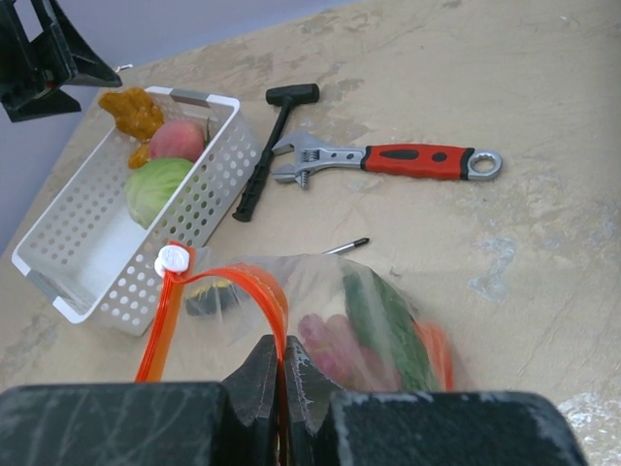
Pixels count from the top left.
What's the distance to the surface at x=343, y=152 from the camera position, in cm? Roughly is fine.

47 cm.

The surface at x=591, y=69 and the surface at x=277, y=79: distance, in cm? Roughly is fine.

38 cm.

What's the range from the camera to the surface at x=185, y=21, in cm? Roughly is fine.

75 cm.

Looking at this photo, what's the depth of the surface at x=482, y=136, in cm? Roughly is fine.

42 cm.

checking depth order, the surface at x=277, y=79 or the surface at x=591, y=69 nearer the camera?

The surface at x=591, y=69.

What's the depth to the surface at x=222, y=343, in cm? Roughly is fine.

41 cm.

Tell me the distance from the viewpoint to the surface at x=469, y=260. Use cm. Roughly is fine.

37 cm.

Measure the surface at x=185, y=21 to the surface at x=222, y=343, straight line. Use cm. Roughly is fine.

62 cm.

